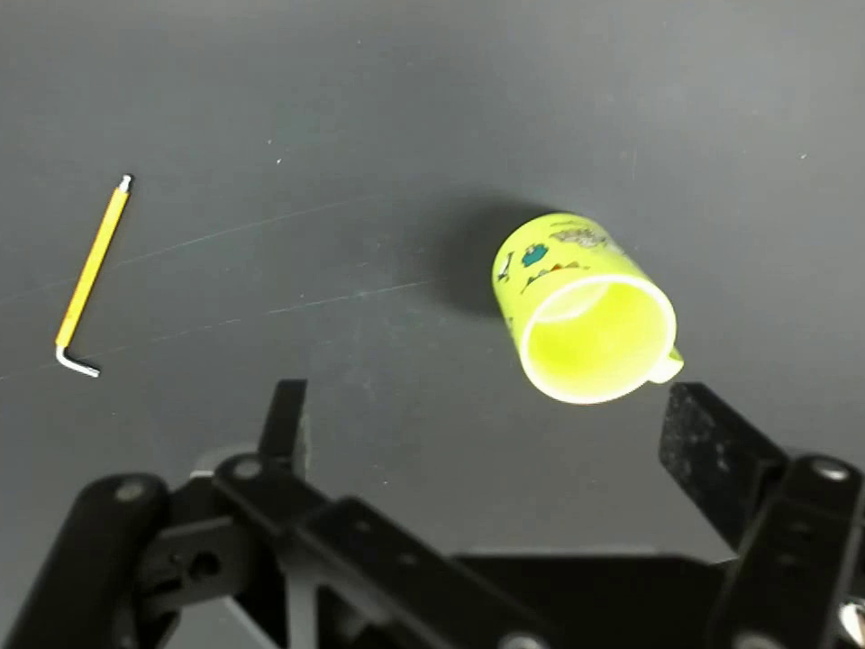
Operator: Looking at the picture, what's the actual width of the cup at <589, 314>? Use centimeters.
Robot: 7.9 cm
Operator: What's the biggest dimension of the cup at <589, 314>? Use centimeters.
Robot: 12.2 cm
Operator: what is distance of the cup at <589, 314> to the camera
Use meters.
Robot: 0.451 m
